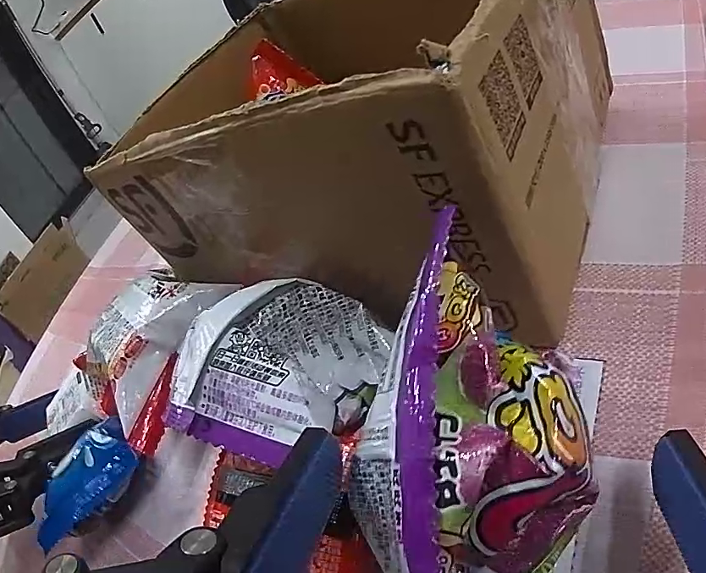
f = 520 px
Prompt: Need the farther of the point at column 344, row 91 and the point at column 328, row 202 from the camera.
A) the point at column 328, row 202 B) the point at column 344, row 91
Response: A) the point at column 328, row 202

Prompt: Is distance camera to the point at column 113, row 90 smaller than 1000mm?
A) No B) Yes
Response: A) No

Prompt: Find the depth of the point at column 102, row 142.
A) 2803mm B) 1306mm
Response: A) 2803mm

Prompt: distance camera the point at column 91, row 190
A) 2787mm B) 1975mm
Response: A) 2787mm

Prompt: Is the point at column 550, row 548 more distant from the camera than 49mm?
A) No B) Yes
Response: B) Yes

